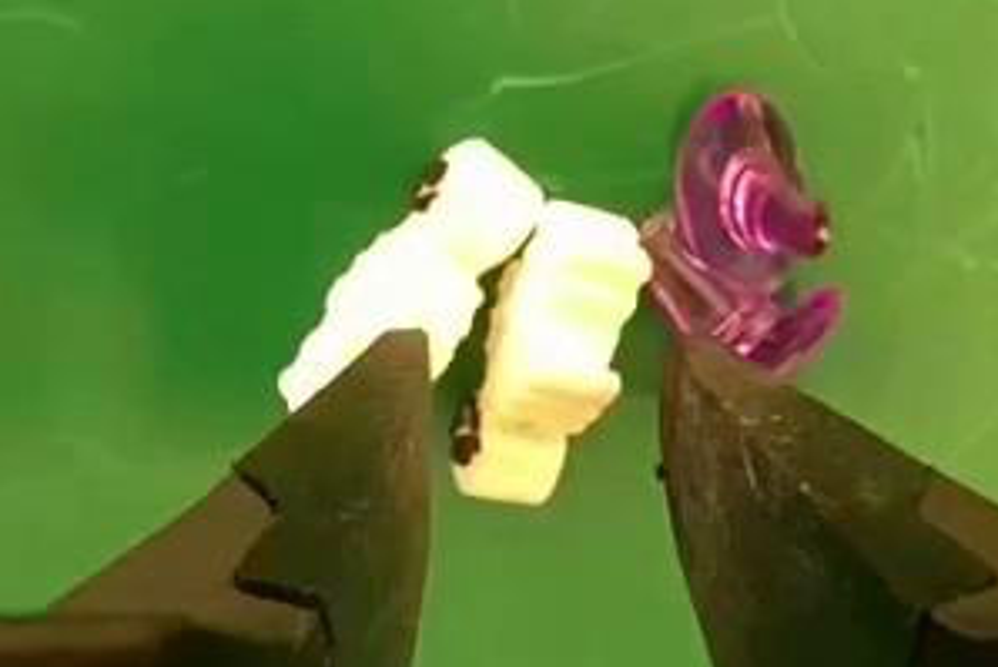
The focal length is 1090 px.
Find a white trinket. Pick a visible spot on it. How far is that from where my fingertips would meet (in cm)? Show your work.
Where the fingertips would meet: pixel (575, 394), depth ≈ 10.9 cm
White trinket: pixel (537, 356), depth ≈ 11.6 cm
Forward = object depth − fingertip depth = 11.6 − 10.9 = 0.7 cm
Right of the fingertips ≈ -0.3 cm
Down from the fingertips ≈ -0.3 cm
Distance = √(forward² + right² + down²) = √(0.7² + (-0.3)² + (-0.3)²) = 0.8 cm
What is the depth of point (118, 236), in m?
0.12
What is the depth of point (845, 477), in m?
0.07
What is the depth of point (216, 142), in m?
0.12
